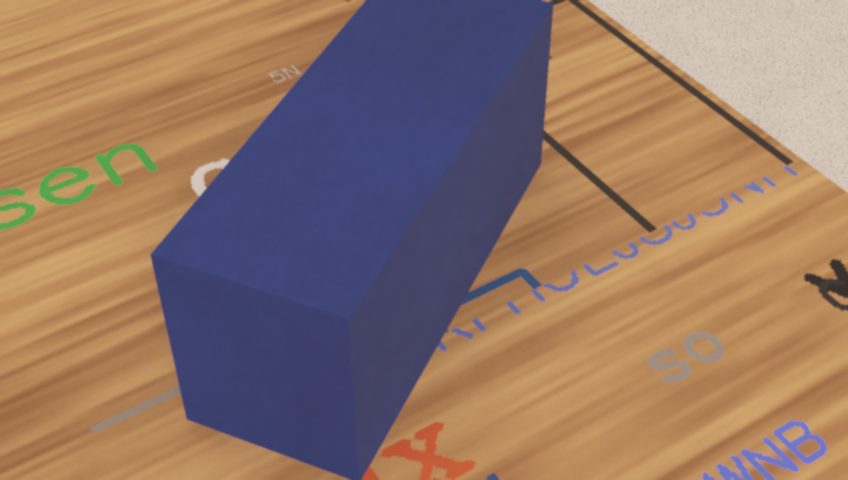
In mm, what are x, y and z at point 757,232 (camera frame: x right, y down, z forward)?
(89, -2, 332)

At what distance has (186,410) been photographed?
0.934 feet

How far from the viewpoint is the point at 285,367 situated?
0.257 m

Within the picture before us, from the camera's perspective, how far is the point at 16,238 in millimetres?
332

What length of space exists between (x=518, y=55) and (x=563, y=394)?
3.21 inches

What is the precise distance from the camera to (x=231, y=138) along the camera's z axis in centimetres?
36.1

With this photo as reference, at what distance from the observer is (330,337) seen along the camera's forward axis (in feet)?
0.800

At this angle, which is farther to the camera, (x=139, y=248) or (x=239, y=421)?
(x=139, y=248)

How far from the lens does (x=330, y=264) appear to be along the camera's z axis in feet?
0.814

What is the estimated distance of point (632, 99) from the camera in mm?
374

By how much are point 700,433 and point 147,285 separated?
142 mm

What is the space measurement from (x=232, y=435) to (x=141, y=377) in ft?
0.097

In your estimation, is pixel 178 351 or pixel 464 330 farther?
pixel 464 330

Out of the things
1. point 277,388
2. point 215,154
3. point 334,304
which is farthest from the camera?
point 215,154

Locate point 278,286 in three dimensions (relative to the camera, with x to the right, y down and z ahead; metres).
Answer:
(-0.028, 0.009, 0.244)

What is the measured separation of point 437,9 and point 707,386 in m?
0.114

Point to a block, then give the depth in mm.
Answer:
[355,226], 256 mm

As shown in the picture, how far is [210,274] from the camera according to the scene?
0.246 metres
